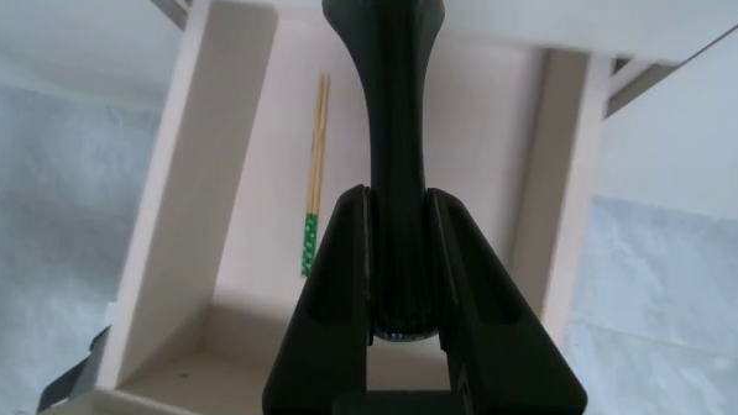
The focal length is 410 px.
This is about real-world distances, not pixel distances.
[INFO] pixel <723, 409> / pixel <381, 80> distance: 954 mm
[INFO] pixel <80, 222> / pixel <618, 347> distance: 1146 mm
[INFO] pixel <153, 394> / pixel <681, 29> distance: 464 mm
